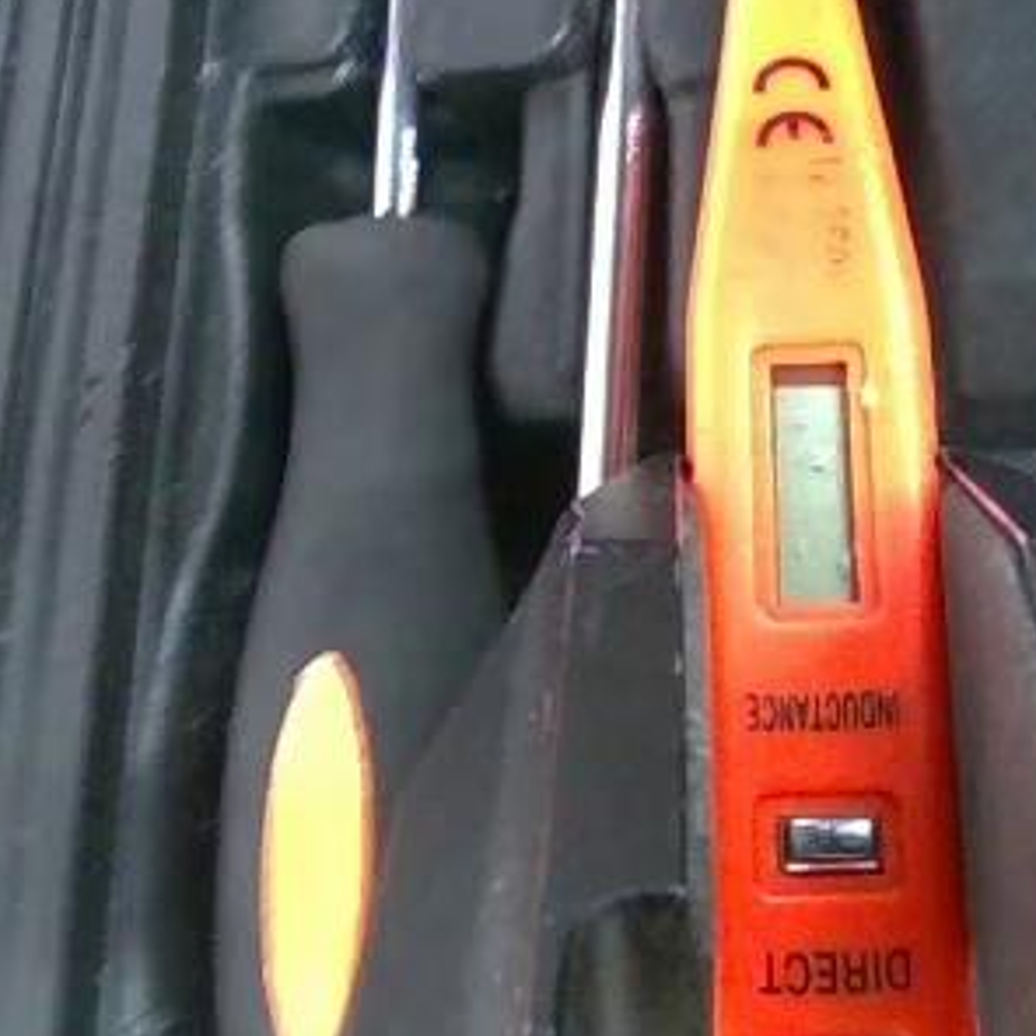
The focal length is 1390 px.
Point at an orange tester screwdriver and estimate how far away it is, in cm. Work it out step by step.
Pixel: (792, 253)
Edges: (687, 450), (935, 442)
Apparent size = sqrt((935 - 687)**2 + (450 - 442)**2) = 248 px
Real size ~ 1.7 cm
Depth = focal length * real size / apparent size = 1390 * 1.7 / 248 = 9.5 cm
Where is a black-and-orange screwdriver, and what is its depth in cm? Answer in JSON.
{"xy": [327, 743], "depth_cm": 11.2}
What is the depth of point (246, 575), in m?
0.122
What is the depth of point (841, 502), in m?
0.092
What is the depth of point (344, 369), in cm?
12.0
